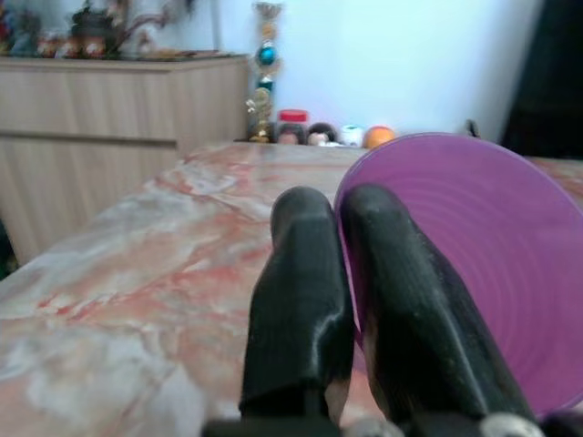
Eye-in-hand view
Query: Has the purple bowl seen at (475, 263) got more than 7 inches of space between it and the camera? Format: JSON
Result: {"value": false}
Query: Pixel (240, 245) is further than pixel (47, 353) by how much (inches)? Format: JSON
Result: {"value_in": 5.5}
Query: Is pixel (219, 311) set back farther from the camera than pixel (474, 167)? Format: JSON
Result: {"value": true}
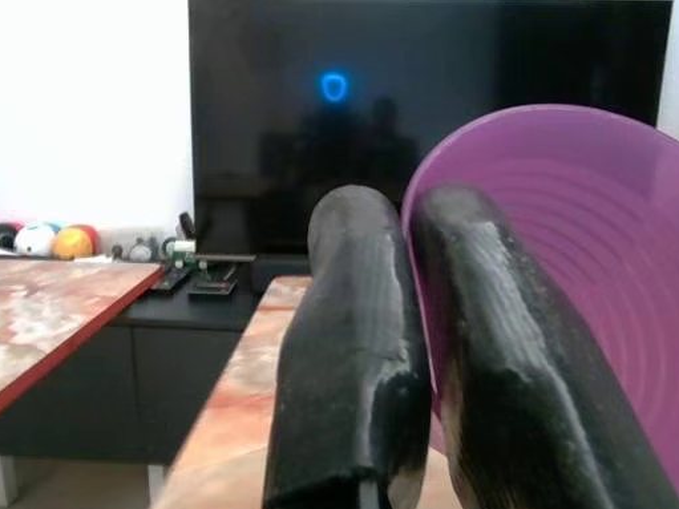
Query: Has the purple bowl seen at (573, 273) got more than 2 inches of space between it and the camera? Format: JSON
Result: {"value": true}
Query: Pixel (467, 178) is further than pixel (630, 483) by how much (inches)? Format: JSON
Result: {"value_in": 2.0}
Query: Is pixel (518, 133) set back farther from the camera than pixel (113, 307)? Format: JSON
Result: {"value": false}
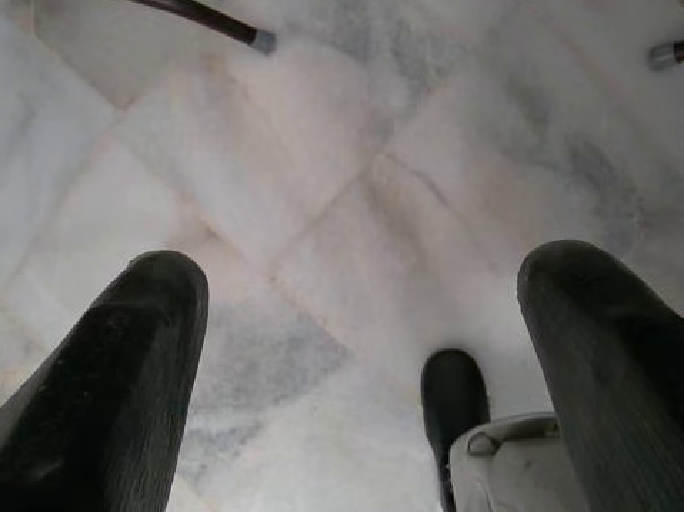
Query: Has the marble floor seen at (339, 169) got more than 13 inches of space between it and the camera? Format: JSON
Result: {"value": true}
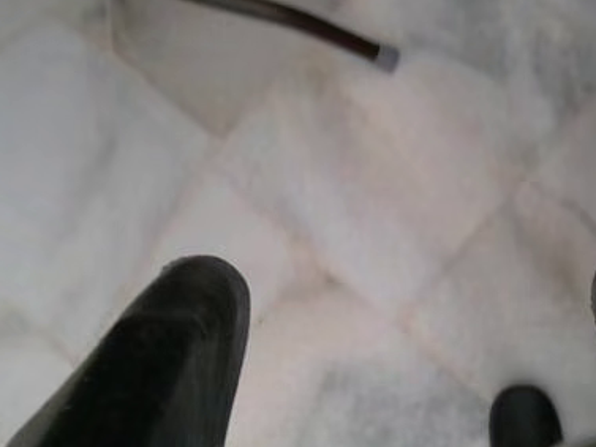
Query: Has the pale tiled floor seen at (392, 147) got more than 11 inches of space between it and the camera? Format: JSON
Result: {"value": true}
